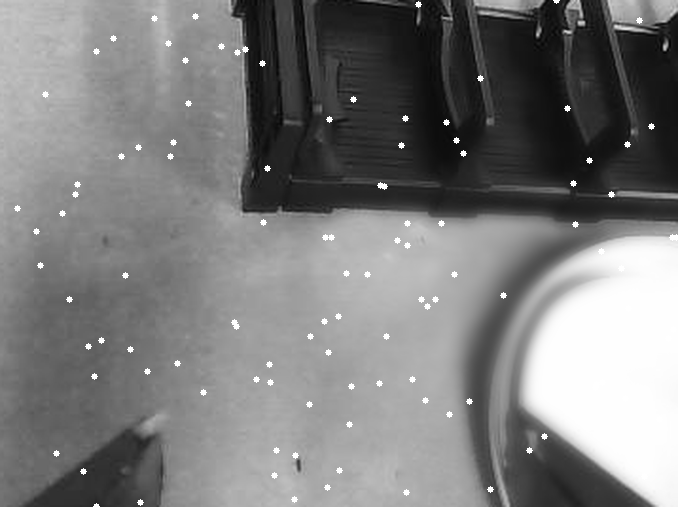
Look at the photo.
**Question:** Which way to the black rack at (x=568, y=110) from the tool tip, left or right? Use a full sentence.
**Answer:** Horizontally, the black rack at (x=568, y=110) is offset from the gripper to the right.

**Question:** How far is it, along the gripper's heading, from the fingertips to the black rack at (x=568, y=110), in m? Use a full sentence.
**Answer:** The along-axis distance from the fingertips to the black rack at (x=568, y=110) works out to 0.321 m.

